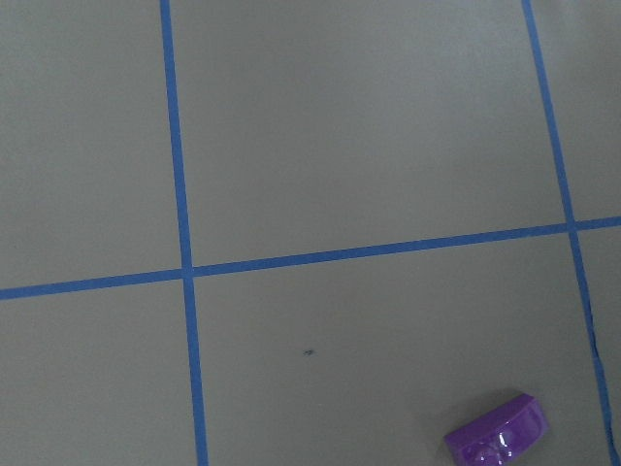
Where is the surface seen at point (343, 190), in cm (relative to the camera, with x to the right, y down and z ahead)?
(3.4, -4.6, 46.2)

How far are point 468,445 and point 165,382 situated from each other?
282mm

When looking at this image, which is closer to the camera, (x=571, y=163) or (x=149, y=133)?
(x=149, y=133)

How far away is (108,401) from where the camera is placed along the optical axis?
1.366 ft

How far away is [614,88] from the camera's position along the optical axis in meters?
0.505

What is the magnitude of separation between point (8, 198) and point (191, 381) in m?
0.249

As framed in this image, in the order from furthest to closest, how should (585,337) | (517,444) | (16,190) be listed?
(585,337) → (16,190) → (517,444)

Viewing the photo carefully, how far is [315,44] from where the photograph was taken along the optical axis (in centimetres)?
48.1

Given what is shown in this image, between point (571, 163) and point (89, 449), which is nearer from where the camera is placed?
point (89, 449)

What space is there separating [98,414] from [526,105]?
1.753 ft

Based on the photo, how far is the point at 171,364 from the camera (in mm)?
425

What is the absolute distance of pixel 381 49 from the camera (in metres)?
0.486

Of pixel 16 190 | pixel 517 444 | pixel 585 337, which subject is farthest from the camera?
pixel 585 337

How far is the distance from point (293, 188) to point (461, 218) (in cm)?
17.7

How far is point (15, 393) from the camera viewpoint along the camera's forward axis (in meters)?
0.411

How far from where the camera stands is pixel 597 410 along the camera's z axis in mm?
454

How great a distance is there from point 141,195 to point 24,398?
0.214 metres

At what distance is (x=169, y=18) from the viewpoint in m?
0.471

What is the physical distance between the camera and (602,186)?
48.7 centimetres

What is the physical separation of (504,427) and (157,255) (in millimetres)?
360

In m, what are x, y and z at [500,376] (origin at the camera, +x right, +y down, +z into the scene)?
(0.189, 0.140, 0.450)

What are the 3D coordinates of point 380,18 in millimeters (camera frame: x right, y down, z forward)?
(76, -236, 491)
